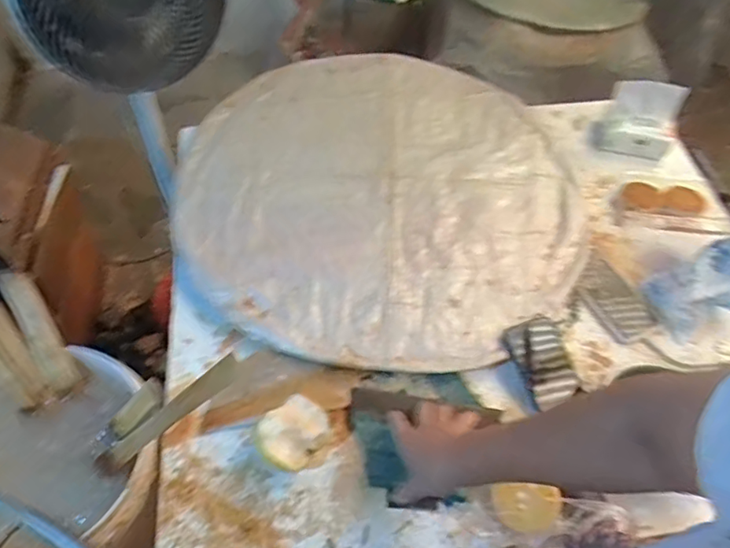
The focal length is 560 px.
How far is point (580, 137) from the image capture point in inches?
41.83

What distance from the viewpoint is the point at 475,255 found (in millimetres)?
852

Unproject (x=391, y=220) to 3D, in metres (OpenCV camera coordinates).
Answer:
(0.043, -0.086, 0.901)

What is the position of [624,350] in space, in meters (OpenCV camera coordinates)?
(0.380, 0.112, 0.823)

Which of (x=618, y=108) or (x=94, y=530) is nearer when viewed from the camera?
(x=94, y=530)

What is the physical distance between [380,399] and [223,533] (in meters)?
0.252

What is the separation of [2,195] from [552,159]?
1083 millimetres

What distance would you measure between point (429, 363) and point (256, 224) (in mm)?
340

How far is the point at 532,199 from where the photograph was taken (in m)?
0.946

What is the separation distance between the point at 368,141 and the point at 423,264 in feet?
0.954

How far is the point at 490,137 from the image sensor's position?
3.401 feet

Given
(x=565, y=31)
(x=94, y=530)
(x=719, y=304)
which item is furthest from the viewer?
(x=565, y=31)

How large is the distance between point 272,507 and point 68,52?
67.0cm

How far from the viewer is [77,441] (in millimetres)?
765

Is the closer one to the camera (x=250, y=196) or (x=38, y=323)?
(x=38, y=323)

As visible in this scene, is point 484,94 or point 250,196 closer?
point 250,196

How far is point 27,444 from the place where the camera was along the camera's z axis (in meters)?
0.758

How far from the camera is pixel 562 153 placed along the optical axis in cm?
104.2

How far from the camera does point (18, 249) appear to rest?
1131 millimetres

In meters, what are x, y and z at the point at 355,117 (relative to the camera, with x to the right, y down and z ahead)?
(-0.017, -0.288, 1.027)

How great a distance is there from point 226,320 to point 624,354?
22.81 inches

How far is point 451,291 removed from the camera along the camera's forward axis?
814mm

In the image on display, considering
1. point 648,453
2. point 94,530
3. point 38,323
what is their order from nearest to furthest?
point 648,453 < point 94,530 < point 38,323
